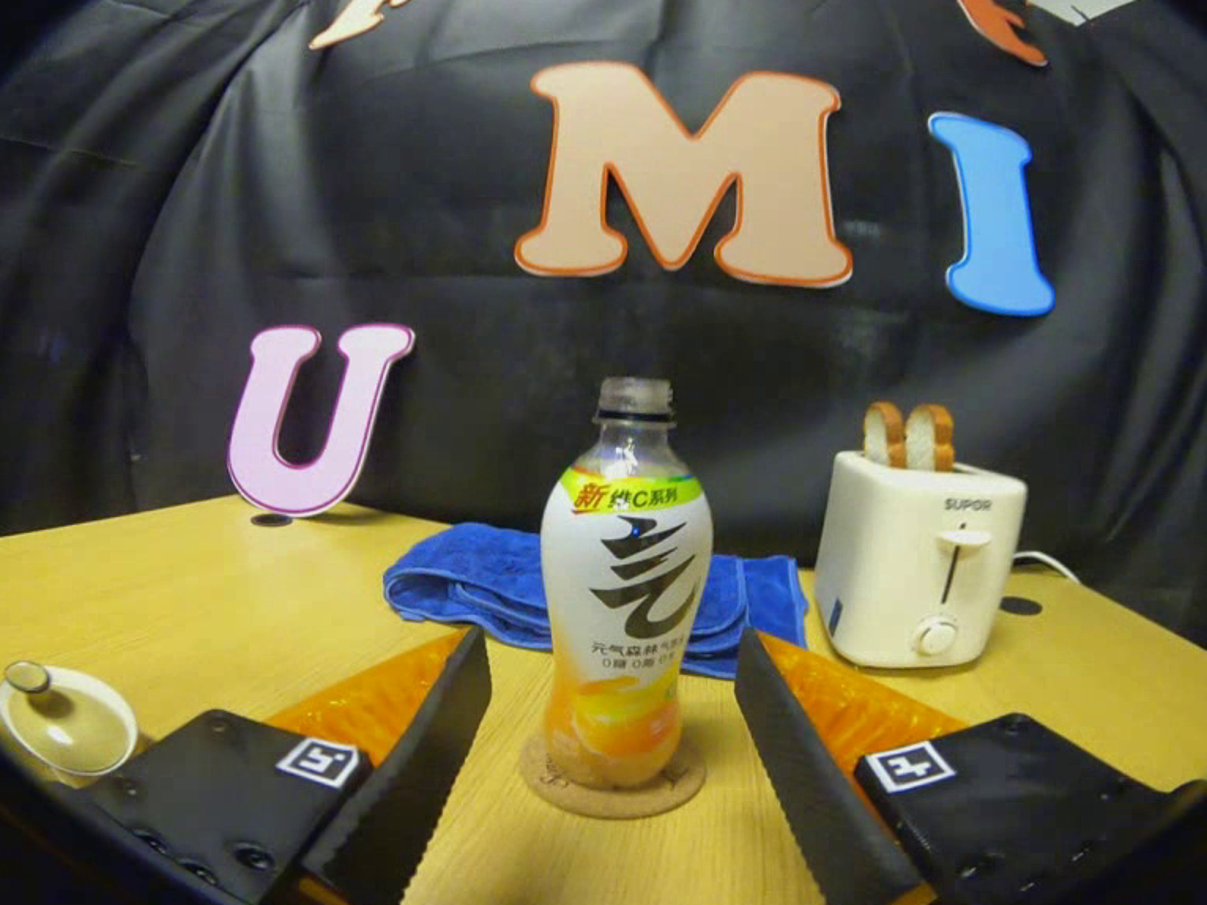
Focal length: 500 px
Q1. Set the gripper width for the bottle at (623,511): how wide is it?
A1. around 0.055m

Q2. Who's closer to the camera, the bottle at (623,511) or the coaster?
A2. the bottle

